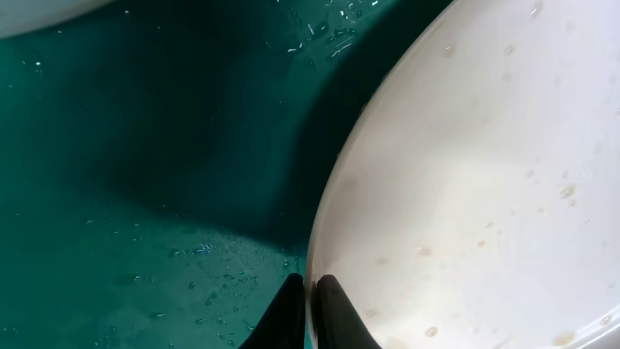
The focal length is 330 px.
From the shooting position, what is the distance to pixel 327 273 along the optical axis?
0.349 feet

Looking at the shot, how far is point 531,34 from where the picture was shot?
0.09 metres

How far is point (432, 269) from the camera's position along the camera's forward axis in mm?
115

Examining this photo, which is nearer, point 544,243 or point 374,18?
point 374,18

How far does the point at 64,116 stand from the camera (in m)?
0.08

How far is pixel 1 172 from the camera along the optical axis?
0.08 metres

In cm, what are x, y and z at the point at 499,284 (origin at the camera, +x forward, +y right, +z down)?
(12.6, 7.4, 4.3)

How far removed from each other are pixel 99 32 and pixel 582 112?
0.14 meters

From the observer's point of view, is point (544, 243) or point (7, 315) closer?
point (7, 315)

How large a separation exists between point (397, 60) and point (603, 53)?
0.07 meters

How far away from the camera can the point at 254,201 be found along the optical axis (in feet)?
0.32

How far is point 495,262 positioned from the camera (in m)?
0.12

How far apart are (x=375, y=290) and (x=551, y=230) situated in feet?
0.23

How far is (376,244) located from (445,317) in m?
0.05

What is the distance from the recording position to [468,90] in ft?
0.30

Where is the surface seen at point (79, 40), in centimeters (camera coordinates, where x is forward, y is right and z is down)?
(7.3, -5.2, -3.0)

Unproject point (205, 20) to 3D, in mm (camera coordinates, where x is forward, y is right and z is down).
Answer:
(76, -25, -36)

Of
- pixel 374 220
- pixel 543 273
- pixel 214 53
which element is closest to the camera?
pixel 214 53

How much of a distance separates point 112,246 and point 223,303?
3.9 cm

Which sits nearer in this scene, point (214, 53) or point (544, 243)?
point (214, 53)

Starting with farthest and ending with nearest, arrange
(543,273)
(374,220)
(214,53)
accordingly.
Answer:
(543,273) > (374,220) > (214,53)

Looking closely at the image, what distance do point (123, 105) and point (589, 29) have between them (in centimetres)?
13.1

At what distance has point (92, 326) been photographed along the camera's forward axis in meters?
0.10
